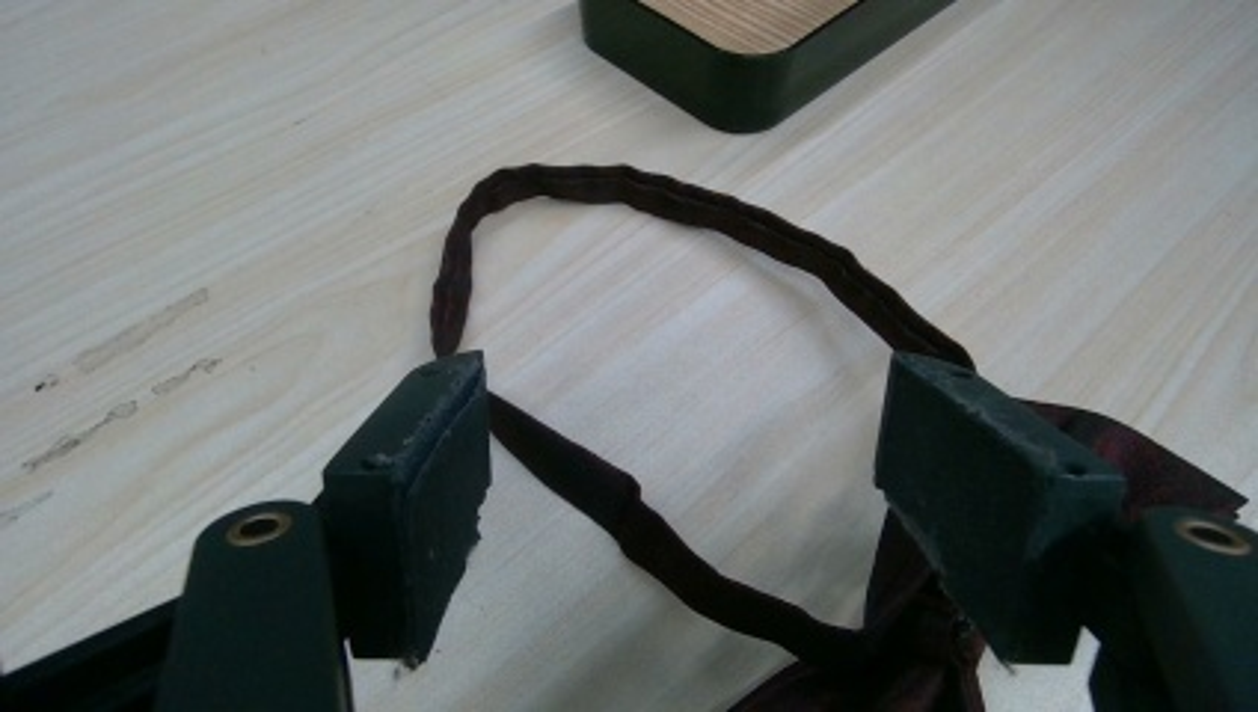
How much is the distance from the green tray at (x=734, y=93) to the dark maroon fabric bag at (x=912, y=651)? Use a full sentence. Measured point to point, the green tray at (x=734, y=93) and the dark maroon fabric bag at (x=912, y=651) are 17.0 centimeters apart.
